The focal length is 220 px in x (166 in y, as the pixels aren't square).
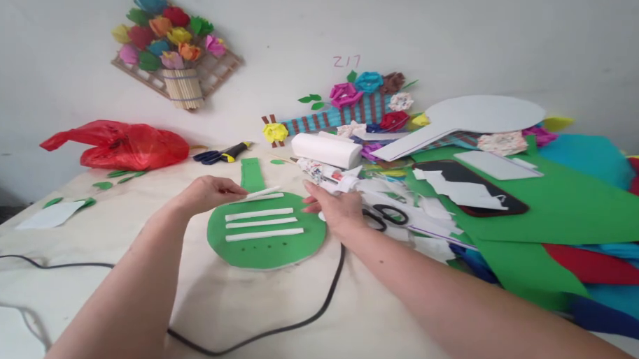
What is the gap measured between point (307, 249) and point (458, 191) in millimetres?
264

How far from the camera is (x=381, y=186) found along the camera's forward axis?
451 millimetres

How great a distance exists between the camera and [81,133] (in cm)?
44.5

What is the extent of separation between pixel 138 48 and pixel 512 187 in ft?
2.562

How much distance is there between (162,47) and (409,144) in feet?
1.907

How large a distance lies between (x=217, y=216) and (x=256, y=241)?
0.096 metres

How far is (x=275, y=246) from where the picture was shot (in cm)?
30.7

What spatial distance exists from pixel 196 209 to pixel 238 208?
4.41 inches

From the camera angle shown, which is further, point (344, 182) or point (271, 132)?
point (271, 132)

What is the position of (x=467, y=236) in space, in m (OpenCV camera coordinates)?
(0.186, 0.098, 0.339)

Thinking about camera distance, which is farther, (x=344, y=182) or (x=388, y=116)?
(x=388, y=116)

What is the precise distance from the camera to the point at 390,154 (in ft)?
1.570

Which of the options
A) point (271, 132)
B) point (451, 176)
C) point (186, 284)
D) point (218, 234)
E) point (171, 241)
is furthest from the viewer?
point (271, 132)

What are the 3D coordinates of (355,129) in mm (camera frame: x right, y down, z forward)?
(92, -177, 631)

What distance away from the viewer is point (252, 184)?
44.3 cm

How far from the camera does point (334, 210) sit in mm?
298

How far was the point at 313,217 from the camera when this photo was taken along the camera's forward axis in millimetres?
358

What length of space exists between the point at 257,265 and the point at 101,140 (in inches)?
23.39

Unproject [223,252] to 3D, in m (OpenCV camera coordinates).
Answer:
(-0.133, 0.138, 0.288)

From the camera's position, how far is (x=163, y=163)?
1.630 feet

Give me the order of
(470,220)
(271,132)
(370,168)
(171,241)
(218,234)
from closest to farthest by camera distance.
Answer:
(171,241)
(218,234)
(470,220)
(370,168)
(271,132)

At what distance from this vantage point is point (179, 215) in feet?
0.766

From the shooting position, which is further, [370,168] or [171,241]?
[370,168]
